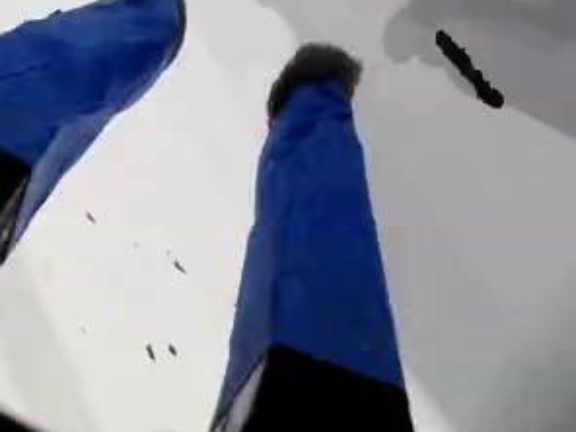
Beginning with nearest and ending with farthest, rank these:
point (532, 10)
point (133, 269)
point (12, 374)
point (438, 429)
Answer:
point (532, 10) < point (438, 429) < point (133, 269) < point (12, 374)

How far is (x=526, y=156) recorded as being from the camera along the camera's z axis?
0.524ft

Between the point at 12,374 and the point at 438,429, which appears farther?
the point at 12,374

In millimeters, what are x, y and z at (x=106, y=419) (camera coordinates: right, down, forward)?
(-52, 58, 277)

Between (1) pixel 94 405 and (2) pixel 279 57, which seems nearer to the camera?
(2) pixel 279 57

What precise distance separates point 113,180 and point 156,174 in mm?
19

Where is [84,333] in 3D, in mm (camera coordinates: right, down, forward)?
(-58, 34, 275)

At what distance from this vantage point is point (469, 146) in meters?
0.17

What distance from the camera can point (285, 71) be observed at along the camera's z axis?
192mm

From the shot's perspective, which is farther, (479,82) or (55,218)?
(55,218)

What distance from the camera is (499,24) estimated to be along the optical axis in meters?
0.16

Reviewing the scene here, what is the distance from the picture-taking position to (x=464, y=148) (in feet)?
0.55

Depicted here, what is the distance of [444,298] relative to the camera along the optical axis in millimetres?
181

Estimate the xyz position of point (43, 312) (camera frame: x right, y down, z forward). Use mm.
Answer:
(-74, 29, 289)

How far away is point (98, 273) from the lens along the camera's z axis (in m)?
0.26

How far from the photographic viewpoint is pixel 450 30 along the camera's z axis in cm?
16.3

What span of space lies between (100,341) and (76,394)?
0.082 feet

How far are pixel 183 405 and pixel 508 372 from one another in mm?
101

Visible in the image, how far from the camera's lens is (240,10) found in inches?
7.76

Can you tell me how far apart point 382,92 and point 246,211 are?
48 millimetres

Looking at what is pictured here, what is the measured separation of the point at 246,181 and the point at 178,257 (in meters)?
0.04

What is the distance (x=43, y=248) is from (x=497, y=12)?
0.17 metres

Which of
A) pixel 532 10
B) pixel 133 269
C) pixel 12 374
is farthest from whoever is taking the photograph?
pixel 12 374
